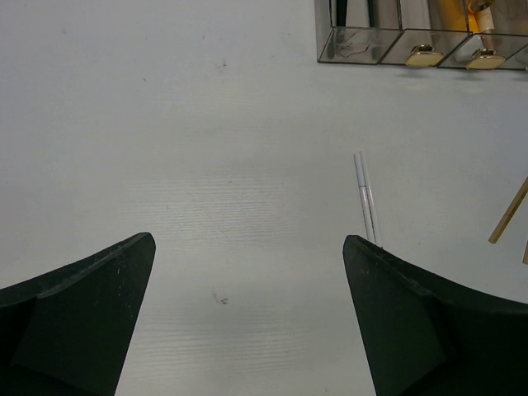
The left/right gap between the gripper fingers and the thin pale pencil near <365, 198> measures 5 inches right.
